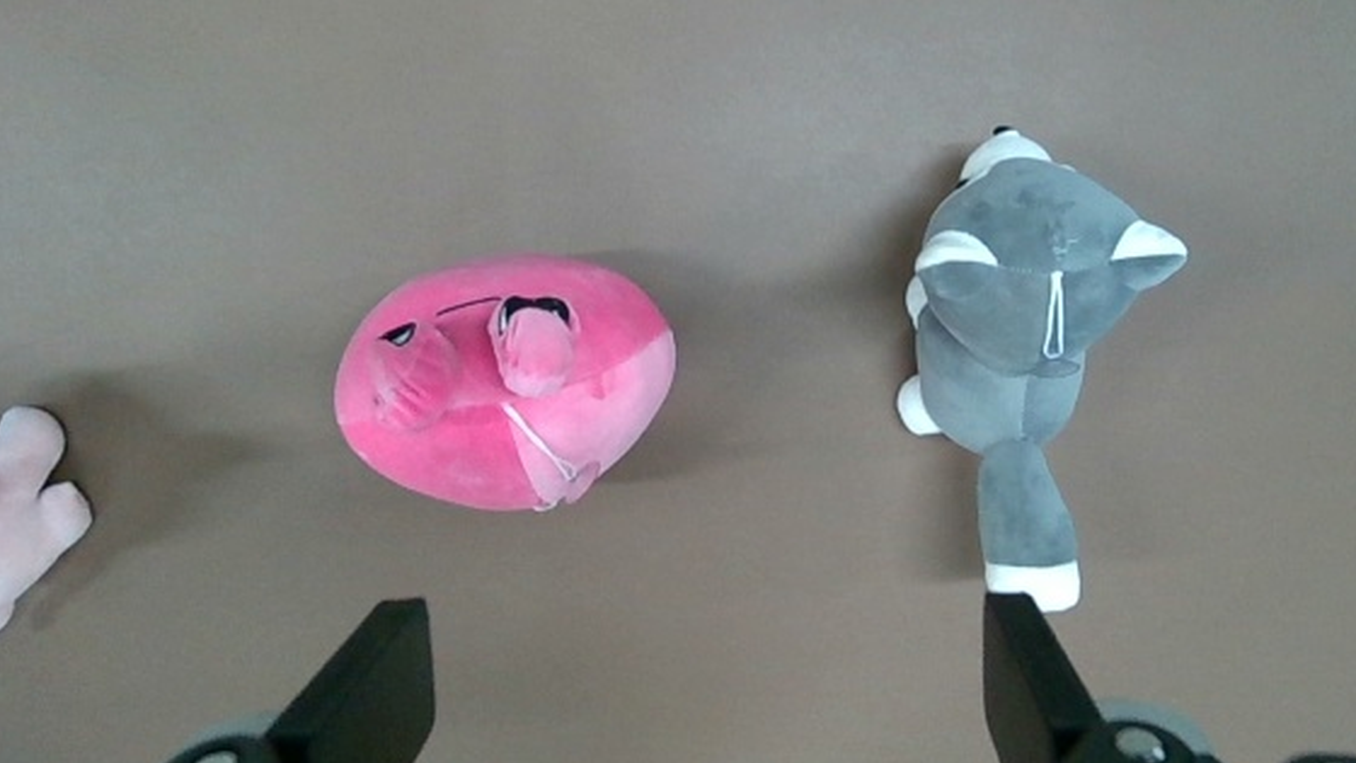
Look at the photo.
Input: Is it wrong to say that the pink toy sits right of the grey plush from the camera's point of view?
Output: Yes.
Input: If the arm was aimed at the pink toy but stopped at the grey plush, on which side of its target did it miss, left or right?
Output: Right.
